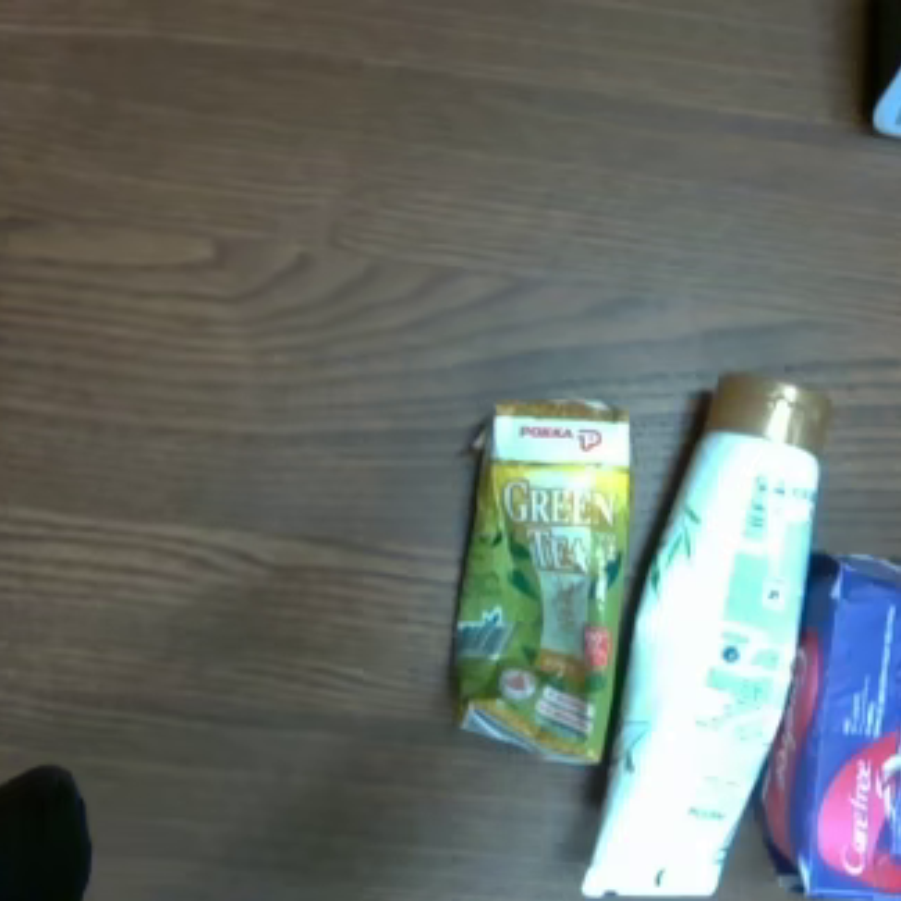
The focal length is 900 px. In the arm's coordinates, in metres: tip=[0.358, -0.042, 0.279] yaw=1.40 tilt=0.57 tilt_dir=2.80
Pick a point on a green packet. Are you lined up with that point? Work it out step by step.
Green packet: at (536, 622)
Spot straight below the gripper: (467, 657)
Offset right in the image ~ 0.025 m
Offset up in the image ~ 0.013 m
Image right, in the arm's axes = (cos(yaw), sin(yaw)) = (cos(1.40), sin(1.40)) = (0.170, 0.985)
Image up, in the arm's axes = (-sin(yaw), cos(yaw)) = (-0.985, 0.170)
Move = offset right * image right + offset up * image up = 0.025 * (0.170, 0.985) + 0.013 * (-0.985, 0.170) = (-0.009, 0.027) m
Goal = tip + move = (0.358, -0.042) + (-0.009, 0.027) = (0.349, -0.015) m
Length of the move = sqrt((-0.009)**2 + 0.027**2) = 0.028 m
Lined up (within 0.02 m)? 0.028 >= 0.02, so no
